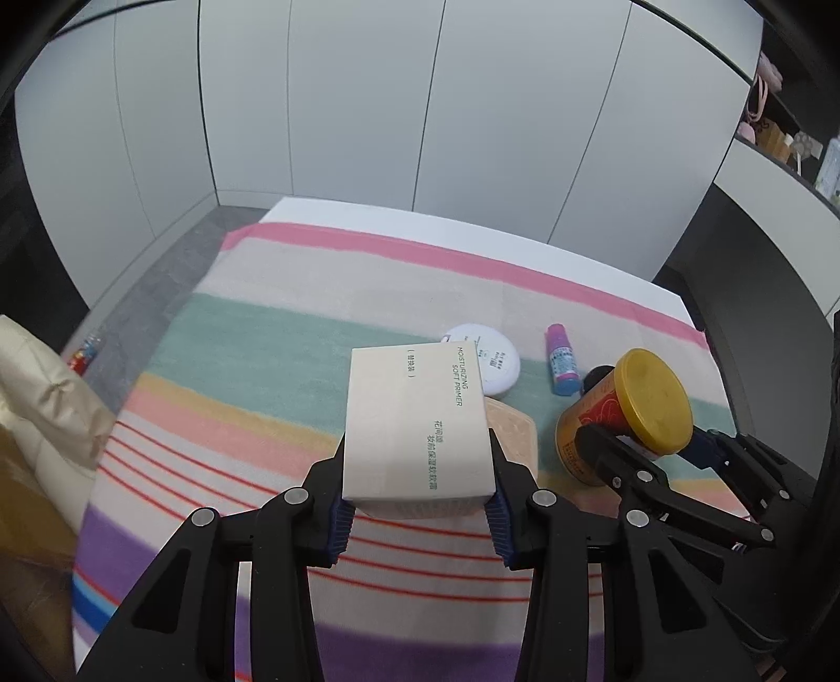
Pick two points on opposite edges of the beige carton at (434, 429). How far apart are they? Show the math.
True size ≈ 4.2 cm
Opposite edges: (345, 436), (488, 425)
Apparent size = √((488 - 345)² + (436 - 425)²) = 143 px
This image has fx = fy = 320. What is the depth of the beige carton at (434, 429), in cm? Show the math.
Depth = focal length × true size / apparent size = 320 × 4.2 / 143 = 9.4 cm
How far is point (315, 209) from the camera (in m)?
0.321
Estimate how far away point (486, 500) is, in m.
0.085
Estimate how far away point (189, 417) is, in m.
0.167
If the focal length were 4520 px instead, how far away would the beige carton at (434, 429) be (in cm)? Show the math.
Depth = focal length × true size / apparent size = 4520 × 4.2 / 143 = 132.8 cm
